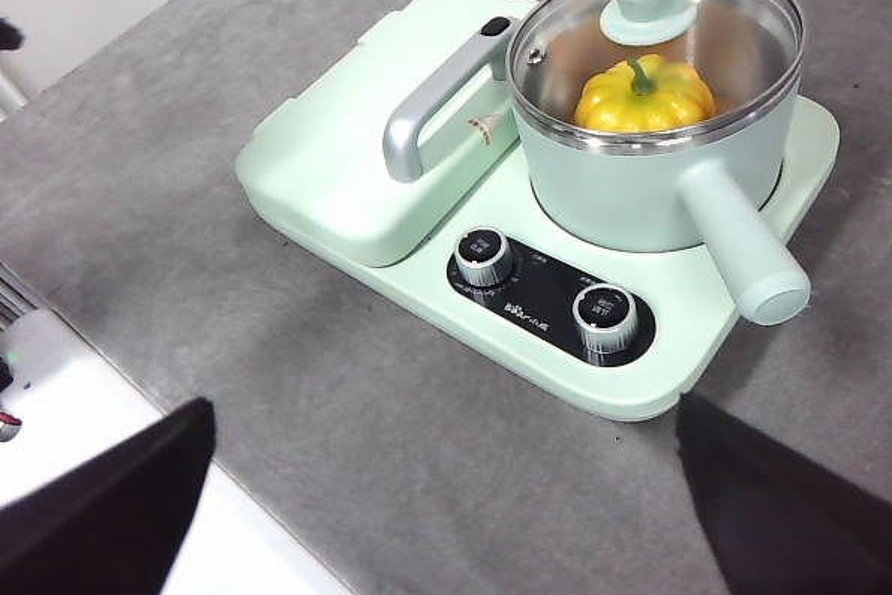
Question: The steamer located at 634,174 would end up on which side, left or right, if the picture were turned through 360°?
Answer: right

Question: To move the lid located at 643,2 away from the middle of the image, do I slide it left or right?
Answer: right

